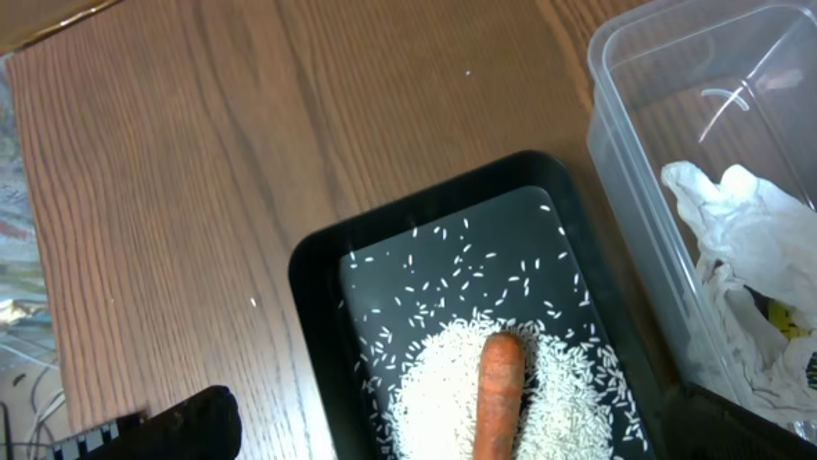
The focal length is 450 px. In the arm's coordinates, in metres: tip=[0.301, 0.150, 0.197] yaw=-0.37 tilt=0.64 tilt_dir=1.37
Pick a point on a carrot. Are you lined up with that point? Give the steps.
Carrot: at (503, 359)
Going straight down, the gripper lands at: (482, 357)
Offset right in the image ≈ 0.012 m
Offset up in the image ≈ -0.002 m
Image right, in the arm's axes = (cos(yaw), sin(yaw)) = (cos(-0.37), sin(-0.37)) = (0.932, -0.362)
Image up, in the arm's axes = (-sin(yaw), cos(yaw)) = (0.362, 0.932)
Move = offset right × image right + offset up × image up = 0.012 × (0.932, -0.362) + (-0.002) × (0.362, 0.932) = (0.010, -0.006) m
New position = tip + move = (0.301, 0.150) + (0.010, -0.006) = (0.311, 0.144) m
Length of the move = √(0.010² + (-0.006)²) = 0.012 m
Lined up (within 0.02 m)? 0.012 < 0.02, so yes
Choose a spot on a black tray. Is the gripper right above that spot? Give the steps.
Black tray: at (346, 286)
Going straight down, the gripper lands at: (482, 357)
Offset right in the image ≈ -0.097 m
Offset up in the image ≈ 0.046 m
Image right, in the arm's axes = (cos(yaw), sin(yaw)) = (cos(-0.37), sin(-0.37)) = (0.932, -0.362)
Image up, in the arm's axes = (-sin(yaw), cos(yaw)) = (0.362, 0.932)
Move = offset right × image right + offset up × image up = -0.097 × (0.932, -0.362) + 0.046 × (0.362, 0.932) = (-0.074, 0.078) m
New position = tip + move = (0.301, 0.150) + (-0.074, 0.078) = (0.227, 0.228) m
Length of the move = √((-0.074)² + 0.078²) = 0.108 m
Lined up (within 0.02 m)? 0.108 ≥ 0.02, so no
